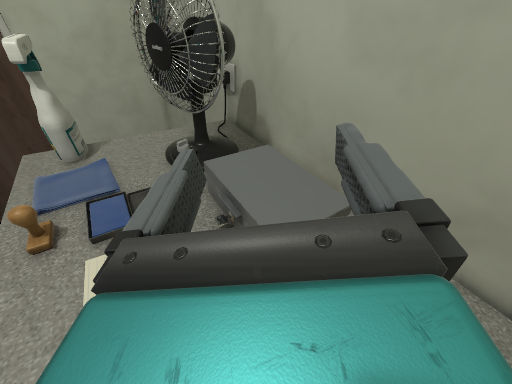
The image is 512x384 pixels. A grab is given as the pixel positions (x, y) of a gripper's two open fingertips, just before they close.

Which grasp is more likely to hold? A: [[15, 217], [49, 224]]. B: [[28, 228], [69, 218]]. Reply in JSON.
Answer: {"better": "A", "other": "finger_hits_object"}

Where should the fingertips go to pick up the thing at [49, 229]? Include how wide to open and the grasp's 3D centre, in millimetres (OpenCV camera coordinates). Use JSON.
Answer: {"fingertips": [[7, 227], [49, 216]], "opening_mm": 51, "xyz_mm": [-364, 48, 346]}

